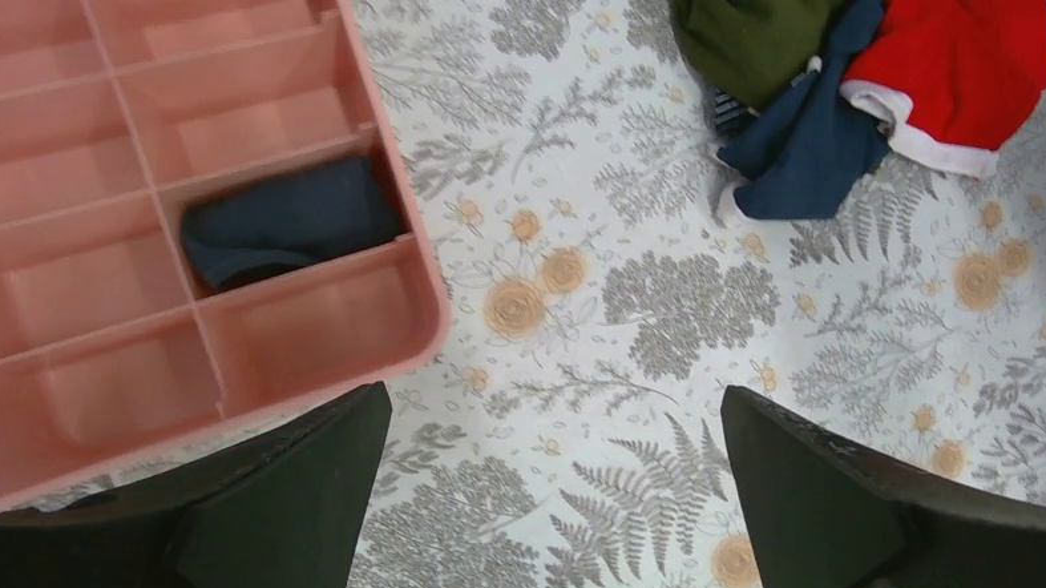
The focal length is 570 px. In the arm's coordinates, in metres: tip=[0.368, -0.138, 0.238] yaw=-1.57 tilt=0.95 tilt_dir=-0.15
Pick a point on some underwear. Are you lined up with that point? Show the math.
Underwear: pixel (950, 73)
Going straight down, the gripper lands at: (486, 377)
Offset right in the image ≈ 0.320 m
Offset up in the image ≈ 0.213 m
Image right, in the arm's axes = (cos(yaw), sin(yaw)) = (cos(-1.57), sin(-1.57)) = (0.001, -1.000)
Image up, in the arm's axes = (-sin(yaw), cos(yaw)) = (1.000, 0.001)
Move = offset right × image right + offset up × image up = 0.320 × (0.001, -1.000) + 0.213 × (1.000, 0.001) = (0.213, -0.320) m
Target = tip + move = (0.368, -0.138) + (0.213, -0.320) = (0.581, -0.458) m
Length of the move = √(0.213² + (-0.320)²) = 0.384 m
Lined up (within 0.02 m)? 0.384 ≥ 0.02, so no
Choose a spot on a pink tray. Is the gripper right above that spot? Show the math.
Pink tray: pixel (172, 100)
Going straight down, the gripper lands at: (486, 377)
Offset right in the image ≈ -0.178 m
Offset up in the image ≈ 0.154 m
Image right, in the arm's axes = (cos(yaw), sin(yaw)) = (cos(-1.57), sin(-1.57)) = (0.001, -1.000)
Image up, in the arm's axes = (-sin(yaw), cos(yaw)) = (1.000, 0.001)
Move = offset right × image right + offset up × image up = -0.178 × (0.001, -1.000) + 0.154 × (1.000, 0.001) = (0.154, 0.178) m
Target = tip + move = (0.368, -0.138) + (0.154, 0.178) = (0.522, 0.040) m
Length of the move = √(0.154² + 0.178²) = 0.235 m
Lined up (within 0.02 m)? 0.235 ≥ 0.02, so no
